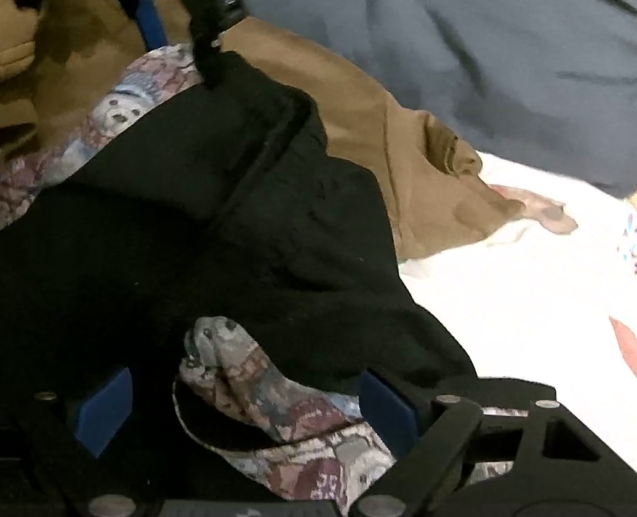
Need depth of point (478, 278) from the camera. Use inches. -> 15.7in.
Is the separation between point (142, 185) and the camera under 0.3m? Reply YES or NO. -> YES.
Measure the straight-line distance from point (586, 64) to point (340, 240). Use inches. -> 14.0in.
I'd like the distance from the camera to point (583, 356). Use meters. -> 0.359m.
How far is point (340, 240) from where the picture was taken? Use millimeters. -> 261mm.
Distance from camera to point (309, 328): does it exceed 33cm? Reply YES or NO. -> NO.
